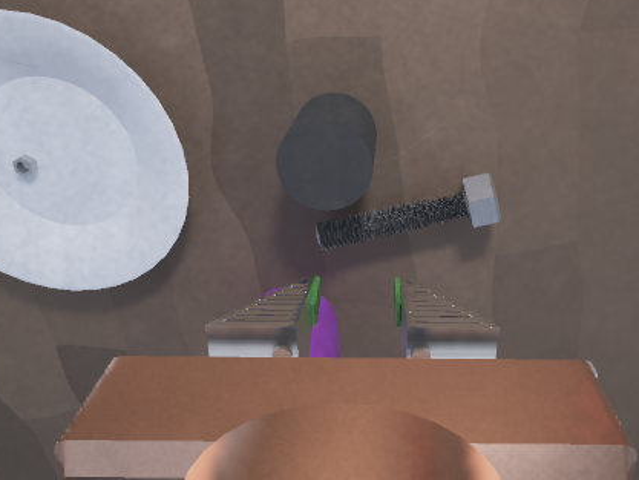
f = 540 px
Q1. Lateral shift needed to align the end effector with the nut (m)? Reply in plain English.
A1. Roughly 0.180 m left for the nut.

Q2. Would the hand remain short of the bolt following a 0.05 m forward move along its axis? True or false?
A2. true

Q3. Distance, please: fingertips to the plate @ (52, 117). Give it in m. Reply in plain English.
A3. 0.197 m from the fingertips.

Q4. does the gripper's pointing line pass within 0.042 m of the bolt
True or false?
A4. true

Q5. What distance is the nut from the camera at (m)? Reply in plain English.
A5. Somewhere near 0.285 m.

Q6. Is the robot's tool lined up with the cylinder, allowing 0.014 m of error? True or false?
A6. false

